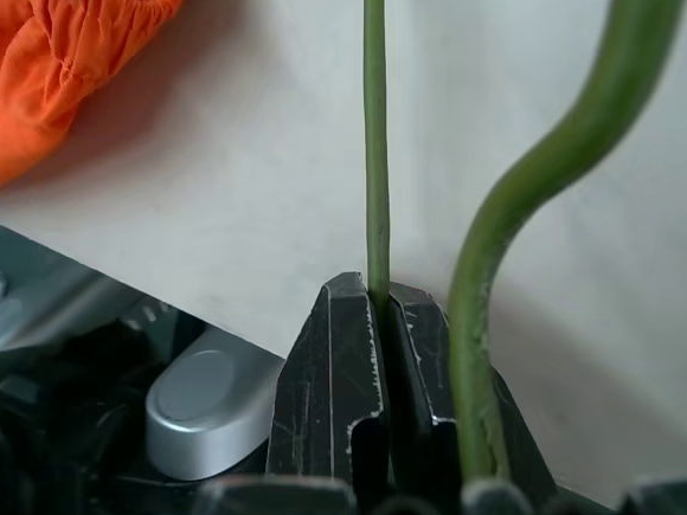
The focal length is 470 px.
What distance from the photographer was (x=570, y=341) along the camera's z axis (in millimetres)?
104

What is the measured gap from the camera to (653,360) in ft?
0.33

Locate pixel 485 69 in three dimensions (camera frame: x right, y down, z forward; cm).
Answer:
(3.2, -4.2, 10.6)

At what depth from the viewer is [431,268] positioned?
11.1 cm

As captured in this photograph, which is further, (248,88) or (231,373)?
(231,373)

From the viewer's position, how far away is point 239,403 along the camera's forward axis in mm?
279

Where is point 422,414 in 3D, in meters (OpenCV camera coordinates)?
(0.010, 0.020, 0.059)

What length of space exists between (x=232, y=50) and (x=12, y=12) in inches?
2.40

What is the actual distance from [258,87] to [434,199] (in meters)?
0.06

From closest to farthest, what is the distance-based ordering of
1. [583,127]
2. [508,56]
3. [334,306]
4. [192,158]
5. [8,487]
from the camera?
1. [583,127]
2. [334,306]
3. [508,56]
4. [192,158]
5. [8,487]

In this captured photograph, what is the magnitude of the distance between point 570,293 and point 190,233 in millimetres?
108

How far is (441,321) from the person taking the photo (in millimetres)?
70

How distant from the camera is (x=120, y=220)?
154 millimetres

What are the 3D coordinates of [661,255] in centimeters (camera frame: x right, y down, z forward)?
(6.5, 0.0, 9.5)

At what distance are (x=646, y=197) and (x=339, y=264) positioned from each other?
0.07 m

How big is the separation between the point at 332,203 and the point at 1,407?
302 mm

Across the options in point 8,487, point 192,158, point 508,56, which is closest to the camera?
point 508,56

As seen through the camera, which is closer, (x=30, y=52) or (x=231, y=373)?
(x=30, y=52)

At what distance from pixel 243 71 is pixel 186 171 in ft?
0.12

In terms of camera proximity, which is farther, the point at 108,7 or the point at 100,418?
the point at 100,418

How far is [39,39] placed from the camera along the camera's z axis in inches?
4.67

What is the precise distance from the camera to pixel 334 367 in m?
0.06

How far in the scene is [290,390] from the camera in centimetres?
6.4
